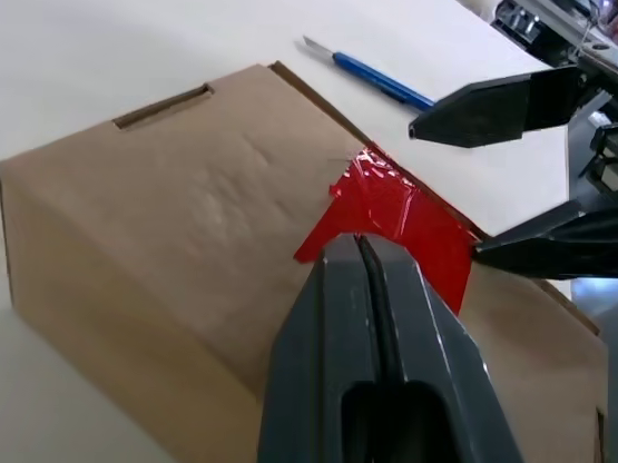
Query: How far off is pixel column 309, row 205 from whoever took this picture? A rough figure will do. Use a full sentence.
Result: The distance between the lens and pixel column 309, row 205 is 0.12 meters.
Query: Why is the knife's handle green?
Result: It isn't green; the handle is blue.
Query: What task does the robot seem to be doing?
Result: Handling tape on a cardboard box
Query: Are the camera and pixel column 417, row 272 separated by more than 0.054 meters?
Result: yes
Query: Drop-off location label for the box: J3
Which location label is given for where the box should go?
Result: The box should go to location J3.
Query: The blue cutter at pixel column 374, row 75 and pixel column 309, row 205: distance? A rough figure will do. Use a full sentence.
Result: The blue cutter at pixel column 374, row 75 and pixel column 309, row 205 sit about 0.20 meters from each other.
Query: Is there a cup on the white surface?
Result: No, there's no cup in view.
